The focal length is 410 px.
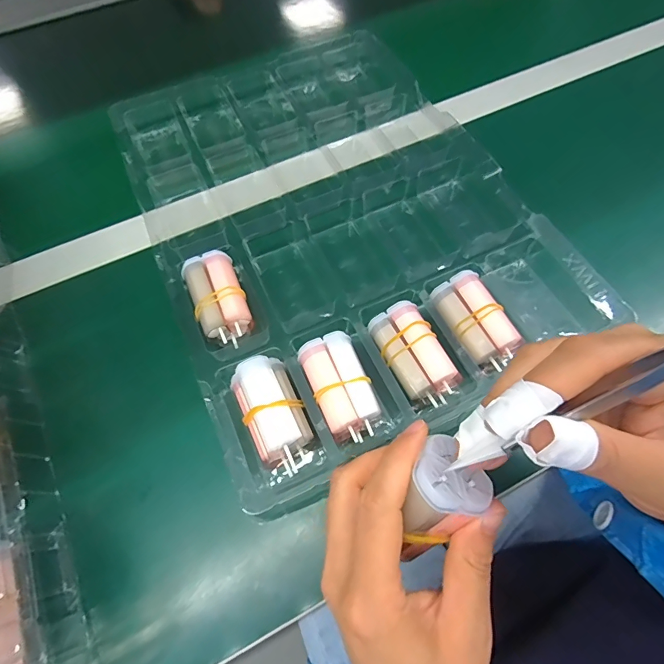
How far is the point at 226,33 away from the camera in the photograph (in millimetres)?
1447

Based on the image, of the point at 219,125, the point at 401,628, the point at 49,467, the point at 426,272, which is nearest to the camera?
the point at 401,628

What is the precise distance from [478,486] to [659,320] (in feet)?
4.544

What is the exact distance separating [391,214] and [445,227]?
4.8cm

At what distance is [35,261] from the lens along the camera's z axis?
1.088 ft

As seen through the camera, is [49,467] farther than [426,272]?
No

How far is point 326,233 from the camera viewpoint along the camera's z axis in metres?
0.343

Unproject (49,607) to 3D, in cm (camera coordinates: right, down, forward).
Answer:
(-15.9, 15.5, 22.8)

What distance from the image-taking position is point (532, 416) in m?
0.146

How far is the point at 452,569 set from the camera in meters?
0.177

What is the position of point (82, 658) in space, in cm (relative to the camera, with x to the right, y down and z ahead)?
(-13.2, 17.3, 21.4)

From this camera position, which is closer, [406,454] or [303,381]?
[406,454]

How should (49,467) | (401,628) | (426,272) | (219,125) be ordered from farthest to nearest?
(219,125) → (426,272) → (49,467) → (401,628)

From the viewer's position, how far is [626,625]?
20.4cm

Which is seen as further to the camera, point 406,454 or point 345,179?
point 345,179

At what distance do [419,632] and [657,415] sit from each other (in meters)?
0.127

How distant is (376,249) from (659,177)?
3.290 feet

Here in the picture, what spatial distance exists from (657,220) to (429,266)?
106.8cm

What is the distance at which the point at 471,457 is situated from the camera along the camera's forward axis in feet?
0.544

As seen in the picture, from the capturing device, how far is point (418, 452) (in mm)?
179

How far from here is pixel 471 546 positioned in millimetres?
176

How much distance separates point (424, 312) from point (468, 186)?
140mm

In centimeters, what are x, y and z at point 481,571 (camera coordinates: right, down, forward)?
(6.5, 10.4, 17.5)
